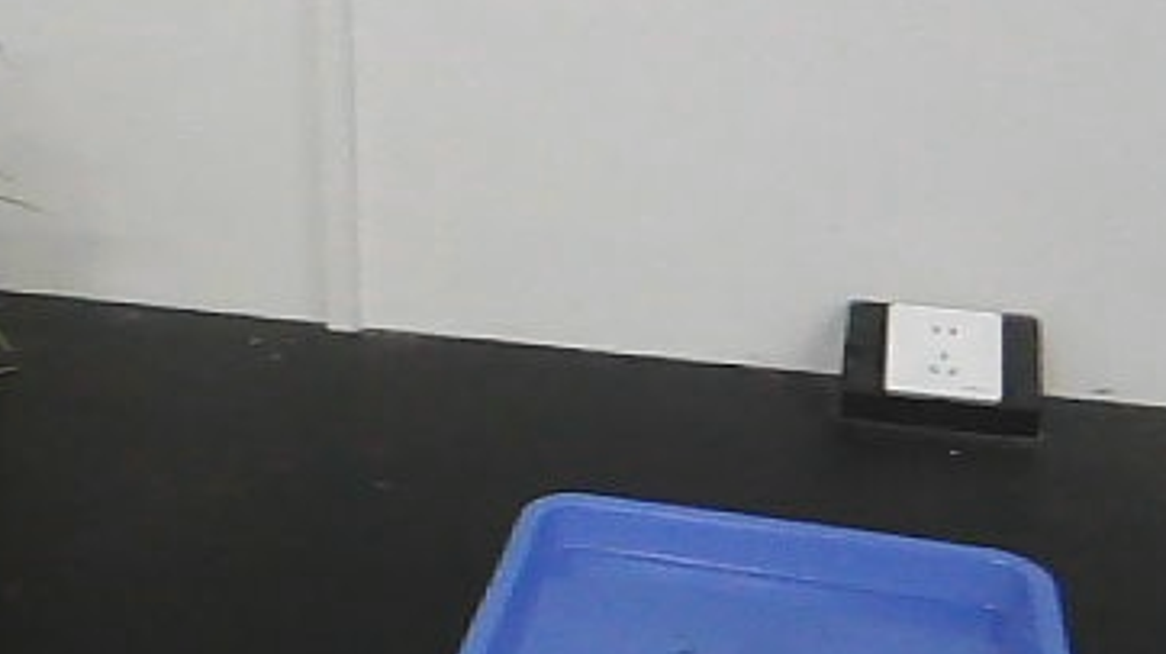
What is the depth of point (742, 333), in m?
1.317
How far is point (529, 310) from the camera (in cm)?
135.6
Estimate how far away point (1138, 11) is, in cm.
116.2
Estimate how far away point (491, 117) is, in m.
1.291
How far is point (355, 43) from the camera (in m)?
1.293
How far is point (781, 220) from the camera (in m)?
1.269
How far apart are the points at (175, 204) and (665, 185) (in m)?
0.428
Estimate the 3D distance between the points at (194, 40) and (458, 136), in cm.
23.7
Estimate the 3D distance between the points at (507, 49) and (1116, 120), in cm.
47.5
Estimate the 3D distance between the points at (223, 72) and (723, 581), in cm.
62.9
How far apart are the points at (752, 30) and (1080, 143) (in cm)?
26.9
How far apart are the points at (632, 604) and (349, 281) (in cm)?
50.2
